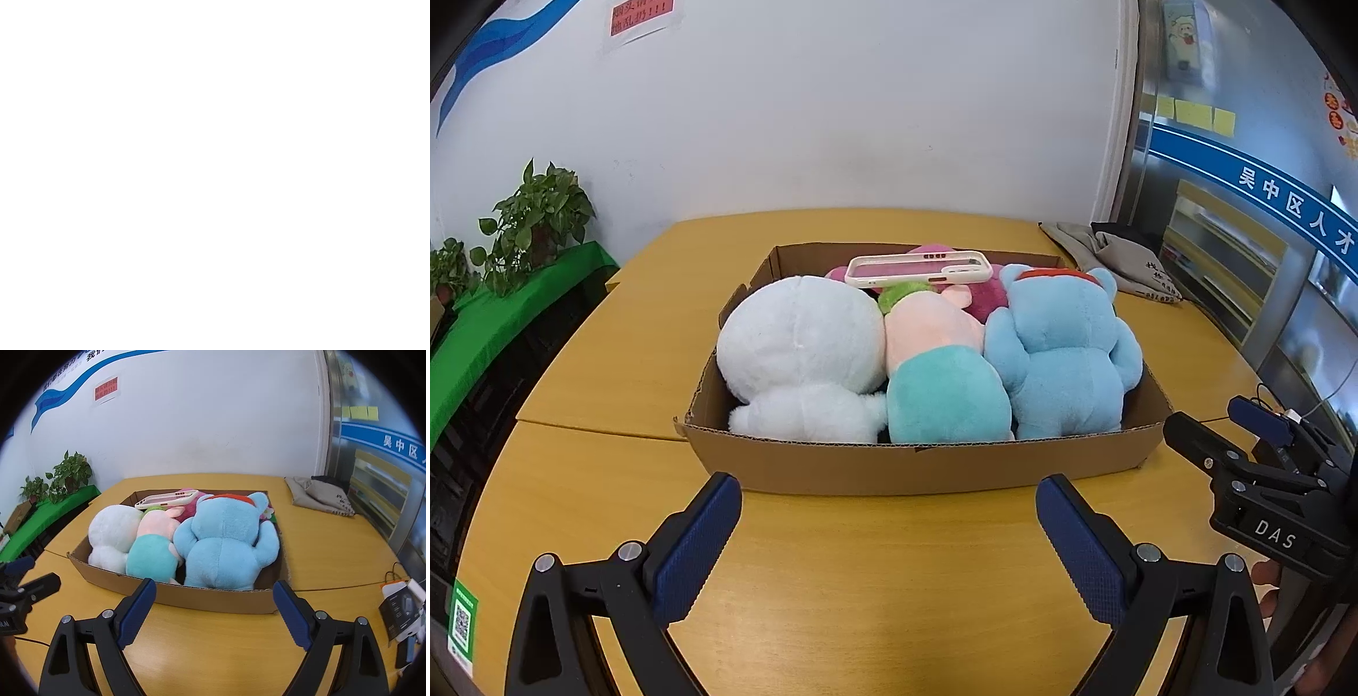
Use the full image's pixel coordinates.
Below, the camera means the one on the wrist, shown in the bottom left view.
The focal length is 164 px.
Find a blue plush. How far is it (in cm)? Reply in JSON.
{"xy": [226, 544], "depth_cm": 24.9}
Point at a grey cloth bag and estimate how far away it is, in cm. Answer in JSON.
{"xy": [319, 497], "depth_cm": 57.0}
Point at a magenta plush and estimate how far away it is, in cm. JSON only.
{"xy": [188, 507], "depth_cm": 32.7}
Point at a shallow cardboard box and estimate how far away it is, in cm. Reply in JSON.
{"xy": [213, 597], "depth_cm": 22.8}
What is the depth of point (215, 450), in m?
0.87
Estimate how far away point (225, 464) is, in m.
0.92
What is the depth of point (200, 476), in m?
0.91
